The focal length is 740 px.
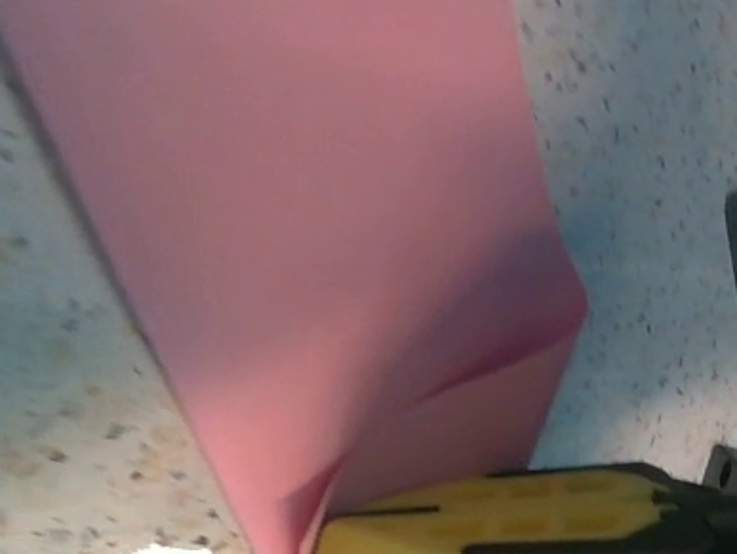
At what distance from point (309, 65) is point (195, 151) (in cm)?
2.5

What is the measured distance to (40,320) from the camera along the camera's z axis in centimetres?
10.9

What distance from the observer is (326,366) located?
0.456 ft

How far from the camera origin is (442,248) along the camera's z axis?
153 millimetres

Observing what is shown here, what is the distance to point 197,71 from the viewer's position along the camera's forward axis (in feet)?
0.385

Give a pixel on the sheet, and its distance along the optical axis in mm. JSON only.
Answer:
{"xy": [296, 216], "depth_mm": 131}

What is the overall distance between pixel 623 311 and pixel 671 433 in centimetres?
5.4

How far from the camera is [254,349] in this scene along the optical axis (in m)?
0.130

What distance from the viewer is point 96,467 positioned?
4.57 inches

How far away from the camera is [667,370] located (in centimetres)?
21.4

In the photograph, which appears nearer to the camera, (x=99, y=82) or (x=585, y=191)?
(x=99, y=82)

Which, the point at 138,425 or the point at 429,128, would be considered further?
the point at 429,128

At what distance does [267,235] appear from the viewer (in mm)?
128

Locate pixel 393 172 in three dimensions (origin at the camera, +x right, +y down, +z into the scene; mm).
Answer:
(5, -19, 142)

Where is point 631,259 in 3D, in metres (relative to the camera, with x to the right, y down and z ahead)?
(0.070, -0.005, 0.194)

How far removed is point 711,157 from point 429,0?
112mm

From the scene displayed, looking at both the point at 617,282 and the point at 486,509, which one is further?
the point at 617,282

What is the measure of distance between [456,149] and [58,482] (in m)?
0.094
